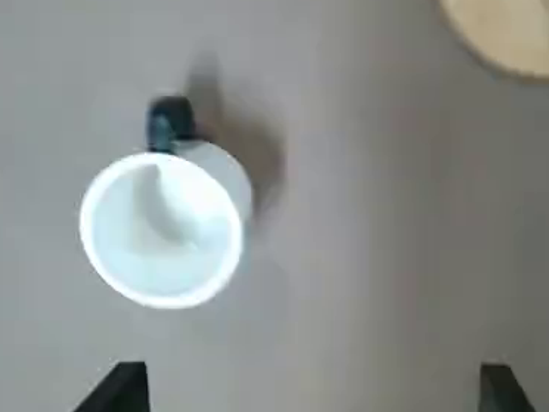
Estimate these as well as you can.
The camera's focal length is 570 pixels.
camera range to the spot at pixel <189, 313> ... 452 mm
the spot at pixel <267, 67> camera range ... 394 mm
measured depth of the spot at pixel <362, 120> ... 397 mm
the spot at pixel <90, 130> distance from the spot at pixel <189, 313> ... 153 mm
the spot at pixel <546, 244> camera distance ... 407 mm
